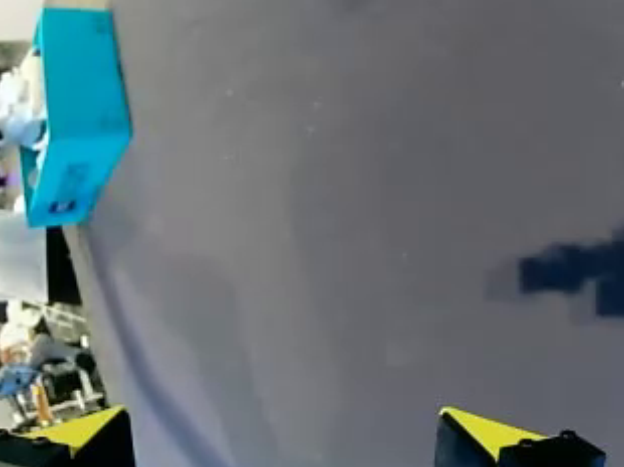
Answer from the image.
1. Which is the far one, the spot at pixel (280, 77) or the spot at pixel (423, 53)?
spot at pixel (280, 77)
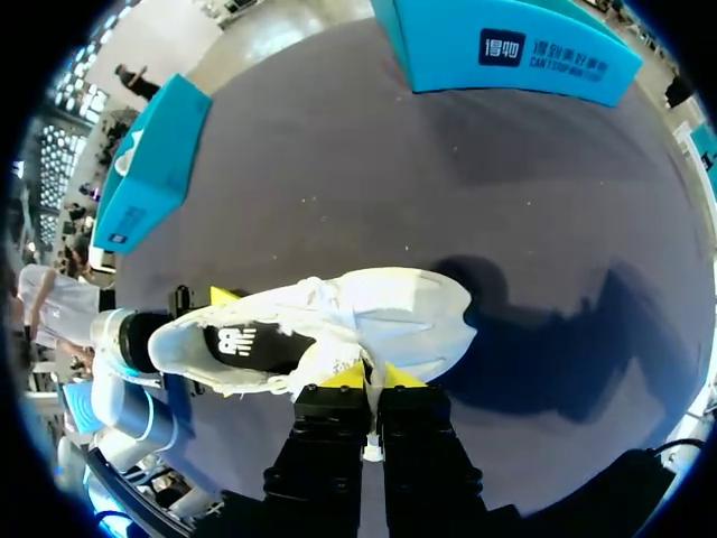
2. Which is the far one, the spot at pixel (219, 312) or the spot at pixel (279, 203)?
spot at pixel (279, 203)
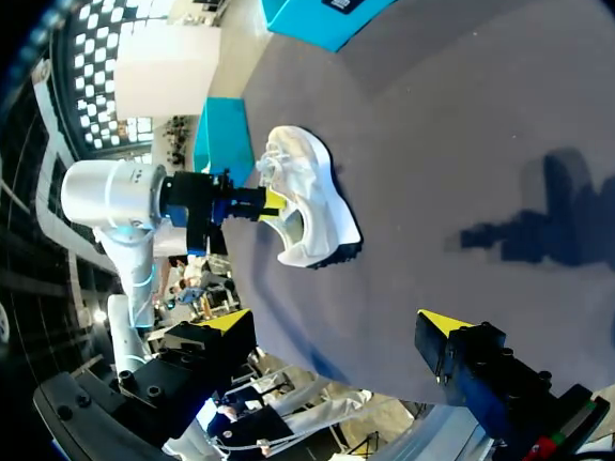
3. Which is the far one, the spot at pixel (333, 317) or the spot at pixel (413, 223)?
spot at pixel (333, 317)
